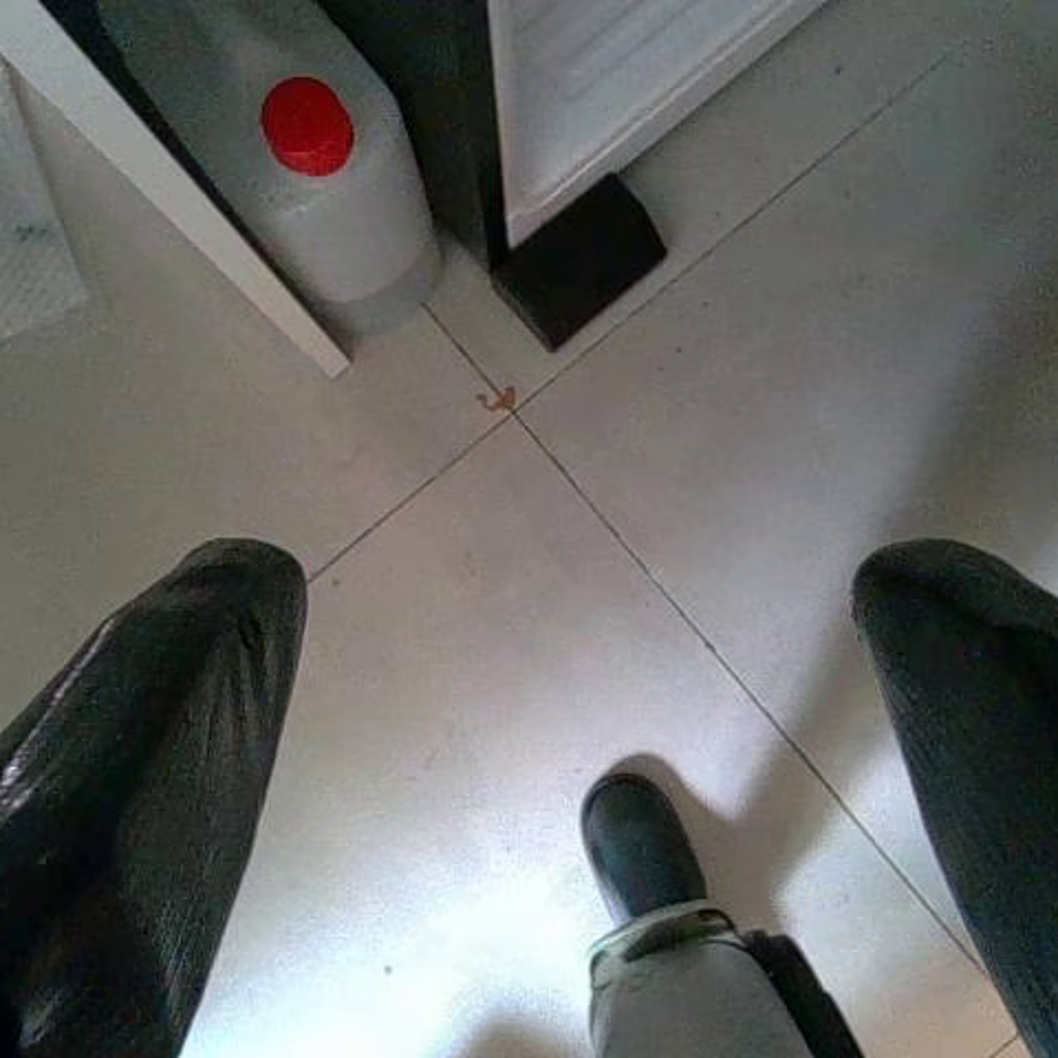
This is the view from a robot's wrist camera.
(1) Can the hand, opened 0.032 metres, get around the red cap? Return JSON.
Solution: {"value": false}
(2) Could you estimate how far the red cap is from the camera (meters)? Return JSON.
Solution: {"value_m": 0.449}
